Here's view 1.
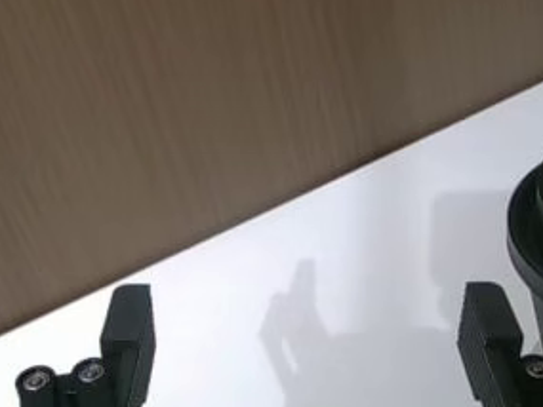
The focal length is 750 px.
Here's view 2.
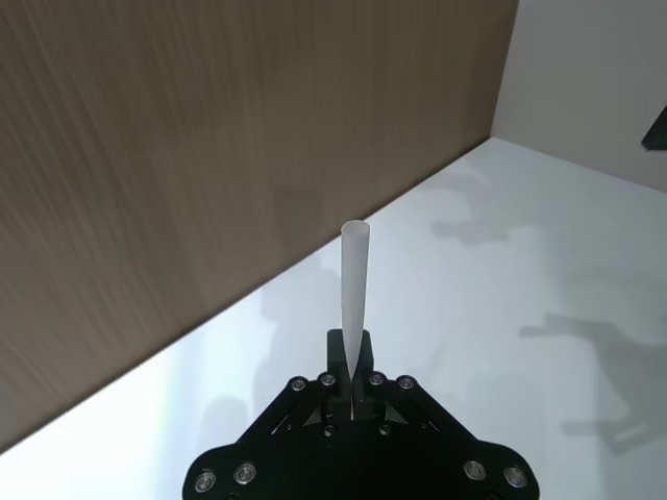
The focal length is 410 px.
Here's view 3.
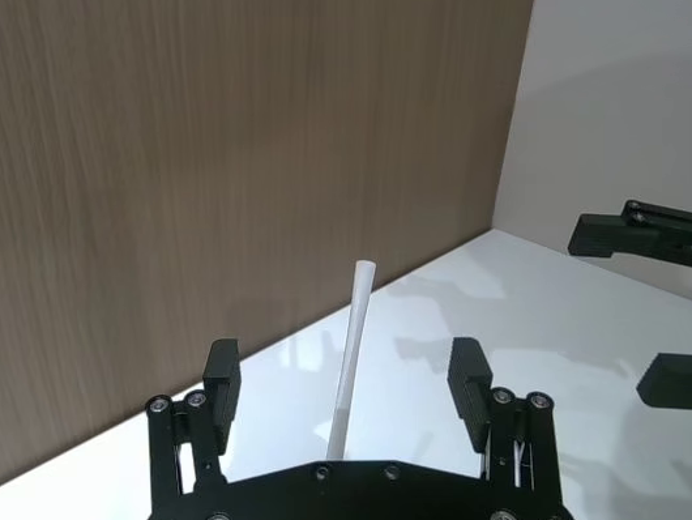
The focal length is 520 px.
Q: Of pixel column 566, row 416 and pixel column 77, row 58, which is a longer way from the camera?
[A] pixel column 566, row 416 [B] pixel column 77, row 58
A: A
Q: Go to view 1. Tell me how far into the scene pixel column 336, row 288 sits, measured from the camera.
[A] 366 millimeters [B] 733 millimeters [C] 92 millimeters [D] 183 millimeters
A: A
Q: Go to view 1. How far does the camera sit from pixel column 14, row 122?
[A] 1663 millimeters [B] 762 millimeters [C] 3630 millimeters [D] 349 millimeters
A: D
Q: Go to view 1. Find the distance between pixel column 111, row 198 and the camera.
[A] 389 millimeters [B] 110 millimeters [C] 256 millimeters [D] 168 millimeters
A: A
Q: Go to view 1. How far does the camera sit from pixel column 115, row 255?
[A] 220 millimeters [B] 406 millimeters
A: B
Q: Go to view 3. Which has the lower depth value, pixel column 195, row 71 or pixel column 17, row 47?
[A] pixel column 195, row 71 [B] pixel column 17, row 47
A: B
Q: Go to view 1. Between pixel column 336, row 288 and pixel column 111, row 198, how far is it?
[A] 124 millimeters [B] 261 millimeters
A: A
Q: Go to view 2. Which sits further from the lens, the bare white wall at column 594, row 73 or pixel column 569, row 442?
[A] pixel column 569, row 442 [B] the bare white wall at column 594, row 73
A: B
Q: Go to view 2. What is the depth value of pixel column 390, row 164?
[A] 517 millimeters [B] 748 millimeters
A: A
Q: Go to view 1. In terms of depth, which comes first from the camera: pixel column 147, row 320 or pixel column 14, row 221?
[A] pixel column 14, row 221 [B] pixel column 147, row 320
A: B
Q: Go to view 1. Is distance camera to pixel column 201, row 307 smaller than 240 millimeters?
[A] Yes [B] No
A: B
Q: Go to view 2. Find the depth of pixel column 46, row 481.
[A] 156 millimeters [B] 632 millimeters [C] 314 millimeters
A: C
